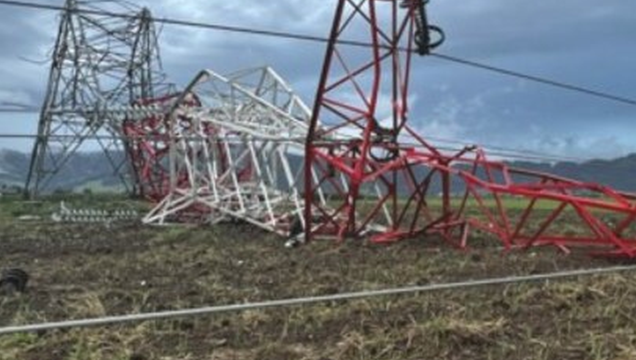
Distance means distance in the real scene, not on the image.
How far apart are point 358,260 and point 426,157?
11.2 feet

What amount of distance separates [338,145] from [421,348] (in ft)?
35.8

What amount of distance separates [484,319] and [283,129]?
43.6 ft

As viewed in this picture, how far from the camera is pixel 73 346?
5.72m

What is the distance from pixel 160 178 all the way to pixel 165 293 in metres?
24.5

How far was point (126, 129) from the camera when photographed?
3295cm

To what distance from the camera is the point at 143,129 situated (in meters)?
32.6

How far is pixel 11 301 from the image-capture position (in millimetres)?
8282

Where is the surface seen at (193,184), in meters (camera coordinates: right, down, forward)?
(-4.10, 0.15, 22.70)

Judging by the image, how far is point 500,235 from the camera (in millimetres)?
13738

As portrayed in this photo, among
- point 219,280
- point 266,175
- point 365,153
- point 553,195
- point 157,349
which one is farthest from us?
point 266,175

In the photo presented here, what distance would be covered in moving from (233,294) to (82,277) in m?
2.99

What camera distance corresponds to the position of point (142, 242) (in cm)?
1645

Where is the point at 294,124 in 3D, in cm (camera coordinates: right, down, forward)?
(-67, -154, 1926)

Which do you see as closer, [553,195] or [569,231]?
[553,195]

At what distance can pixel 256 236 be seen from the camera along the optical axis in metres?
18.4

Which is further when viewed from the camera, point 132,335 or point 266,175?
point 266,175

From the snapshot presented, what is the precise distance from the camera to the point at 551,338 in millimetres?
6162

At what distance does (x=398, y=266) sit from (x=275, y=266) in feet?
6.76

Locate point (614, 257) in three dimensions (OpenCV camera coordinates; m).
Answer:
(5.08, 1.31, 12.24)

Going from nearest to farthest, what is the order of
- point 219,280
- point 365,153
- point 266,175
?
point 219,280 → point 365,153 → point 266,175

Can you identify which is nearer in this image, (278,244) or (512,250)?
(512,250)

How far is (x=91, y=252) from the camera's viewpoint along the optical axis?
46.8ft
